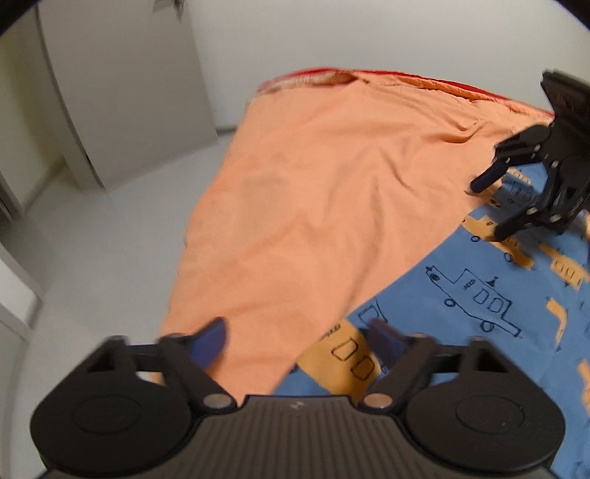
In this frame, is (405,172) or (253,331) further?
(405,172)

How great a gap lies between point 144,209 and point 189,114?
714 mm

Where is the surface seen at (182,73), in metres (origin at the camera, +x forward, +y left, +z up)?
(1.340, 0.744, 1.160)

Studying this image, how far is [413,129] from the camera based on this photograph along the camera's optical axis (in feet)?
1.371

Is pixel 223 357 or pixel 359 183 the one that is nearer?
pixel 223 357

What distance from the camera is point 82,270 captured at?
1.126 m

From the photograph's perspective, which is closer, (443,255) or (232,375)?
(232,375)

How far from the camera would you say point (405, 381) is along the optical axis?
0.068m

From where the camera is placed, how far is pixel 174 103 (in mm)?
1452

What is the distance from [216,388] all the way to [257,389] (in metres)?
0.132

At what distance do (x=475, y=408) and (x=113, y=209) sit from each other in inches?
73.75

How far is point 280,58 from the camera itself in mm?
1391

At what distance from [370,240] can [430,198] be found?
112 mm

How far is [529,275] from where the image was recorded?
0.656ft

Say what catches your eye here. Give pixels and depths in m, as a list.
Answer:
- white wardrobe [122, 92]: 1.221 m
- orange bed sheet [313, 203]: 0.306 m

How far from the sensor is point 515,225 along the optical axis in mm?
210

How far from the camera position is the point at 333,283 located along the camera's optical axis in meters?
0.238

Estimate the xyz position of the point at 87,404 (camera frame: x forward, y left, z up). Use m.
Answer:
(0.046, 0.054, -0.037)
